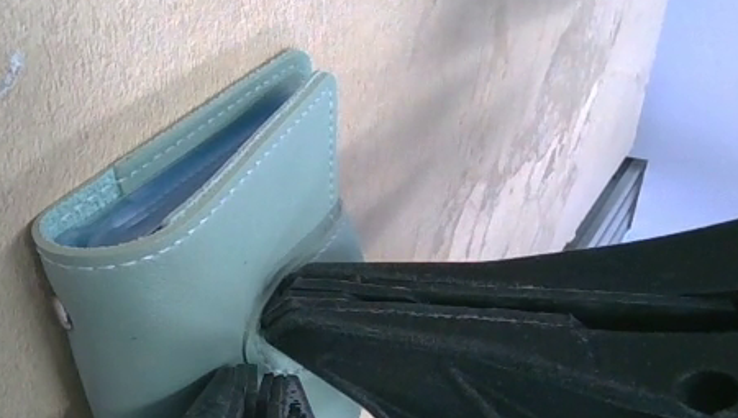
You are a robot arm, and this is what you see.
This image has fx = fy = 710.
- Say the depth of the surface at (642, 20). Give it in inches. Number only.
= 20.9
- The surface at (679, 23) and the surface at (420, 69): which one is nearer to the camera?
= surface at (420, 69)
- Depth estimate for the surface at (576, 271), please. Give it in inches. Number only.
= 5.7
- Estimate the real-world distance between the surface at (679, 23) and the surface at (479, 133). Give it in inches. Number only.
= 17.6
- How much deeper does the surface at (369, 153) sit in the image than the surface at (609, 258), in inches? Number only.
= 2.4
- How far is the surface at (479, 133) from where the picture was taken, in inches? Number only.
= 11.3
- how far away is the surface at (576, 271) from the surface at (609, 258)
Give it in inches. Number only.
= 0.3
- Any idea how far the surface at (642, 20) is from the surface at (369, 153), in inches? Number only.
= 15.4
